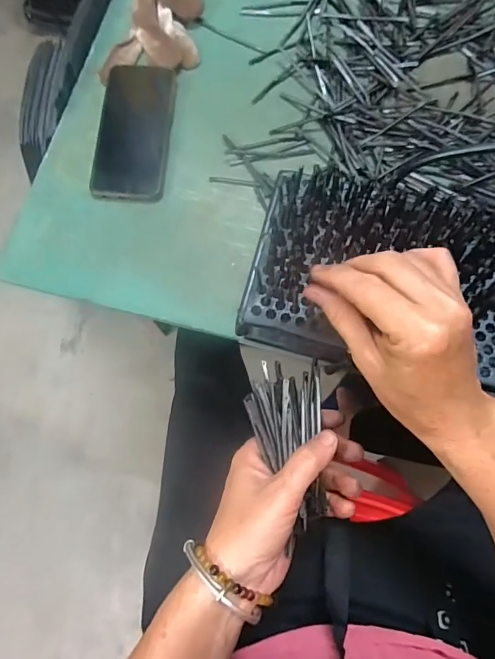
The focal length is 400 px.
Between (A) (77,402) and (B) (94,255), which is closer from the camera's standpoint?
(B) (94,255)

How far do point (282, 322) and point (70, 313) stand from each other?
0.854 metres

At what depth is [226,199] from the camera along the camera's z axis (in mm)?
431

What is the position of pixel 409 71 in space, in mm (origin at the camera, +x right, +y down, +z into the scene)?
(186, -297, 464)

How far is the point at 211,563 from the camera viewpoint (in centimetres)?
24.4

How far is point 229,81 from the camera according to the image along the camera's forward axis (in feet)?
1.530

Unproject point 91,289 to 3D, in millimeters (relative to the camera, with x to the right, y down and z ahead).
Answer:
(-154, -40, 398)

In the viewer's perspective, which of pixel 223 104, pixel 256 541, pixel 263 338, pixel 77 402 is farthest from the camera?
pixel 77 402

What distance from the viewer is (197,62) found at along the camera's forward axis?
47.2cm

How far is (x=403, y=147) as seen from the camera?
0.435m

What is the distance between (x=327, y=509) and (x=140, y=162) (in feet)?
1.259

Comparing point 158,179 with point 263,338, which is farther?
point 158,179

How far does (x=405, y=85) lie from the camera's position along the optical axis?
45.8 cm

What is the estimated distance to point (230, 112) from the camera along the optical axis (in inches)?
17.86

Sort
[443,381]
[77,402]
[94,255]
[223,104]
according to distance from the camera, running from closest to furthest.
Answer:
[443,381] → [94,255] → [223,104] → [77,402]

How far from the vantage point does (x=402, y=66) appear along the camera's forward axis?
46.1cm

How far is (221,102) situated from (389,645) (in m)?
0.543

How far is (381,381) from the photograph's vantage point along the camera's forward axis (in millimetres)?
236

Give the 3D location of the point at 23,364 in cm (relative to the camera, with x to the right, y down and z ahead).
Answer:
(-55.5, 8.7, 100.2)

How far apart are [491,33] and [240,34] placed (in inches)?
11.47

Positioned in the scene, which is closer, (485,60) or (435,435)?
(435,435)

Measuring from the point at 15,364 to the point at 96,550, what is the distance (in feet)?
1.578

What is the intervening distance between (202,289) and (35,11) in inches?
53.84
